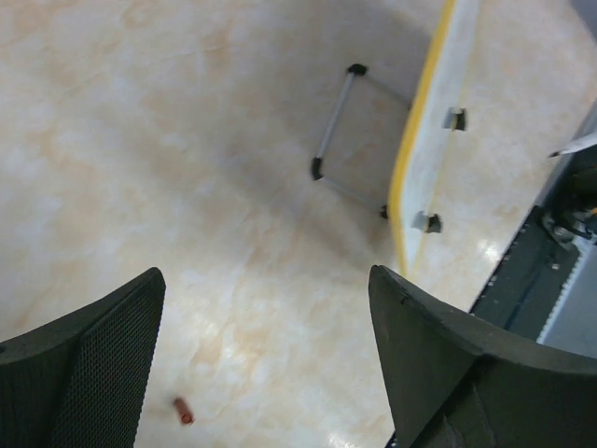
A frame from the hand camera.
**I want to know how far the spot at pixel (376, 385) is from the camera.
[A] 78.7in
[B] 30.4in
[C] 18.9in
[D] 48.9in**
[C] 18.9in

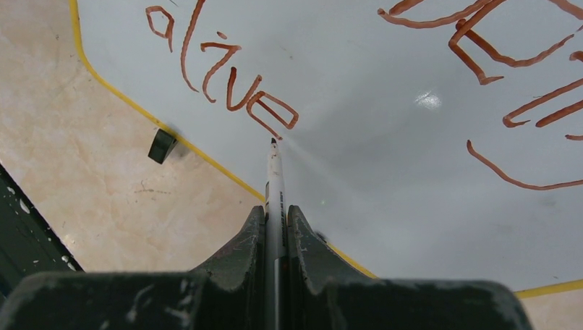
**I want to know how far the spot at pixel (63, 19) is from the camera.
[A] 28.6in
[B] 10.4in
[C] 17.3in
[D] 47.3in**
[B] 10.4in

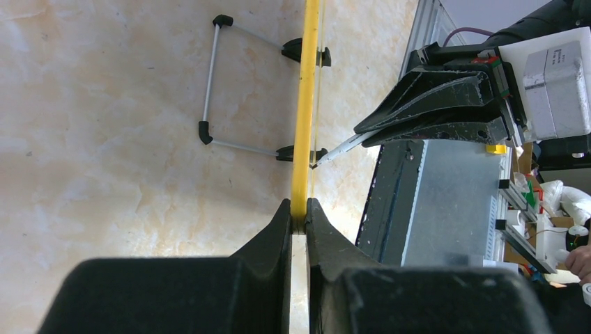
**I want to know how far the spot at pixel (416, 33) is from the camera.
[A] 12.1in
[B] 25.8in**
[B] 25.8in

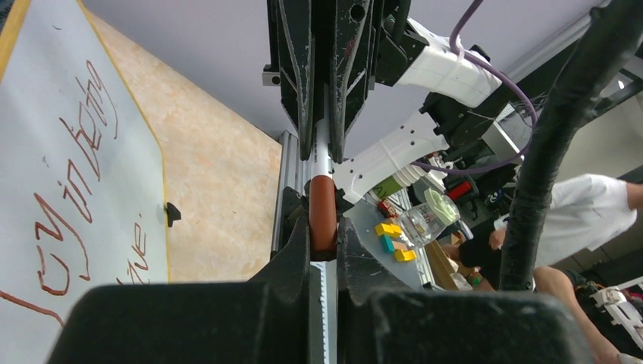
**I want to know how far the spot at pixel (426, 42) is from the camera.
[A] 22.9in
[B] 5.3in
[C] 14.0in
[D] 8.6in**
[C] 14.0in

